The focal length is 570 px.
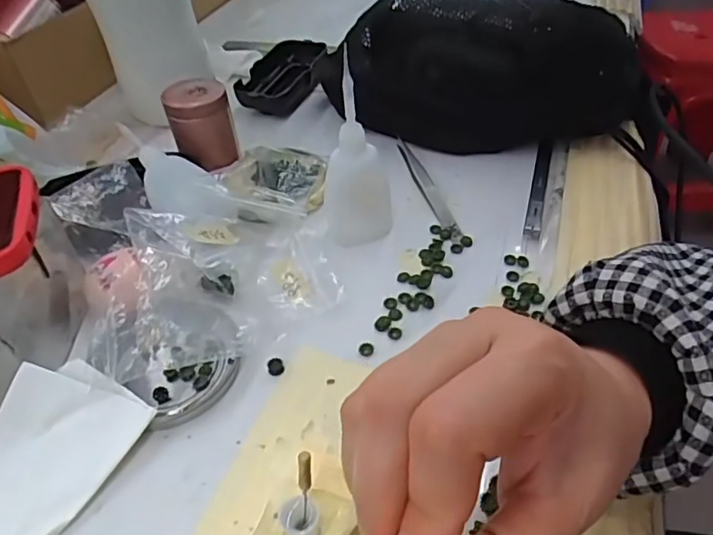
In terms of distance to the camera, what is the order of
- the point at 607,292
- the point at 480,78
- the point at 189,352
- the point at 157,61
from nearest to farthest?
the point at 607,292 < the point at 189,352 < the point at 480,78 < the point at 157,61

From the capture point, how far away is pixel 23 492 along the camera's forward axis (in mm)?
270

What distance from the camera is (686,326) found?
0.686ft

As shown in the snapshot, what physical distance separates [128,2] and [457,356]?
0.415 m

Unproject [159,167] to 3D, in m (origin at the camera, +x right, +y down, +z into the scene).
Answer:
(-0.133, -0.068, 0.400)

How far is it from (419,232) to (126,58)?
0.931 feet

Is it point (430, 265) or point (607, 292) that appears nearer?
point (607, 292)

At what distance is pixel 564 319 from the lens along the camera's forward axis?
9.97 inches

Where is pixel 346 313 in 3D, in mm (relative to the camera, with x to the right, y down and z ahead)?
(-5, 27, 333)

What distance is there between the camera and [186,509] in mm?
266

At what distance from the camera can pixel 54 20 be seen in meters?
0.486

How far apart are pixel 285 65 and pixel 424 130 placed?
7.42 inches

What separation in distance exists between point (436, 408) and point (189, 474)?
18.0 centimetres

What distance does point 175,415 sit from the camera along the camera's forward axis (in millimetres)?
302

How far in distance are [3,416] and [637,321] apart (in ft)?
0.964

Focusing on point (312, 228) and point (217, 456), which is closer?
point (217, 456)

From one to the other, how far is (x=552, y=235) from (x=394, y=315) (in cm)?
12.6

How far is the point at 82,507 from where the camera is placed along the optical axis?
0.267 metres

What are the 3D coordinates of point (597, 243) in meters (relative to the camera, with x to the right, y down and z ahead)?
(0.160, -0.016, 0.365)

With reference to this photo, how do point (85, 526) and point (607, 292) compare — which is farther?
point (85, 526)

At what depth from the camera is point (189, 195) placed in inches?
15.03

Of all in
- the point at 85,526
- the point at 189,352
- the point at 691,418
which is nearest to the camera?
the point at 691,418

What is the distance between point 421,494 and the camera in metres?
0.139
